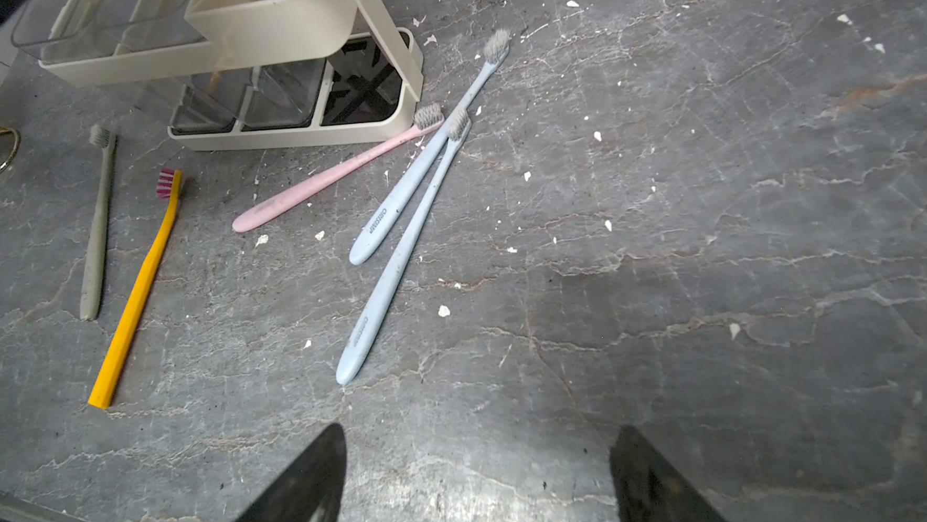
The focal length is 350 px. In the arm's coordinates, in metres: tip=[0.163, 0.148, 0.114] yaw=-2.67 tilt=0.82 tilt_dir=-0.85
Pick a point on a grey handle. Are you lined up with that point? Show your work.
Grey handle: at (99, 223)
Going straight down, the gripper lands at: (536, 401)
Error right in the image ~ -0.385 m
Error up in the image ~ 0.126 m
Image right, in the arm's axes = (cos(yaw), sin(yaw)) = (cos(-2.67), sin(-2.67)) = (-0.891, -0.454)
Image up, in the arm's axes = (-sin(yaw), cos(yaw)) = (0.454, -0.891)
Move = error right * image right + error up * image up = -0.385 * (-0.891, -0.454) + 0.126 * (0.454, -0.891) = (0.400, 0.063) m
New position = tip + move = (0.163, 0.148) + (0.400, 0.063) = (0.563, 0.211) m
Distance to move = sqrt(0.400**2 + 0.063**2) = 0.405 m
Lined up (within 0.02 m)? 0.405 >= 0.02, so no
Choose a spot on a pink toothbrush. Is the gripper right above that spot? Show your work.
Pink toothbrush: at (428, 118)
Going straight down, the gripper lands at: (536, 401)
Error right in the image ~ -0.069 m
Error up in the image ~ 0.171 m
Image right, in the arm's axes = (cos(yaw), sin(yaw)) = (cos(-2.67), sin(-2.67)) = (-0.891, -0.454)
Image up, in the arm's axes = (-sin(yaw), cos(yaw)) = (0.454, -0.891)
Move = error right * image right + error up * image up = -0.069 * (-0.891, -0.454) + 0.171 * (0.454, -0.891) = (0.139, -0.121) m
New position = tip + move = (0.163, 0.148) + (0.139, -0.121) = (0.302, 0.027) m
Distance to move = sqrt(0.139**2 + (-0.121)**2) = 0.184 m
Lined up (within 0.02 m)? 0.184 >= 0.02, so no
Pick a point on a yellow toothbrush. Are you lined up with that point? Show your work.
Yellow toothbrush: at (169, 179)
Going straight down, the gripper lands at: (536, 401)
Error right in the image ~ -0.304 m
Error up in the image ~ 0.153 m
Image right, in the arm's axes = (cos(yaw), sin(yaw)) = (cos(-2.67), sin(-2.67)) = (-0.891, -0.454)
Image up, in the arm's axes = (-sin(yaw), cos(yaw)) = (0.454, -0.891)
Move = error right * image right + error up * image up = -0.304 * (-0.891, -0.454) + 0.153 * (0.454, -0.891) = (0.340, 0.002) m
New position = tip + move = (0.163, 0.148) + (0.340, 0.002) = (0.503, 0.150) m
Distance to move = sqrt(0.340**2 + 0.002**2) = 0.340 m
Lined up (within 0.02 m)? 0.340 >= 0.02, so no
